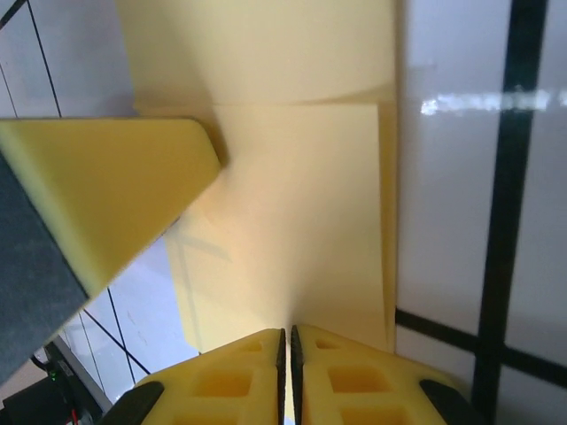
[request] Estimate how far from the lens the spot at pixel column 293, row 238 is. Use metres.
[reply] 0.082 m.
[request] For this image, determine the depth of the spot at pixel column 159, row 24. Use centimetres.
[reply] 9.6 cm.
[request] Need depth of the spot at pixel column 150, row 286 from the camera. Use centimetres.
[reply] 16.1 cm.
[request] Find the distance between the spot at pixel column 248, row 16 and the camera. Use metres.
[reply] 0.074 m.
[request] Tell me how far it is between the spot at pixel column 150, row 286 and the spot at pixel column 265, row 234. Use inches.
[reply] 3.7 in.
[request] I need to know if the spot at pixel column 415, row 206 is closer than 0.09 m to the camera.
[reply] Yes.
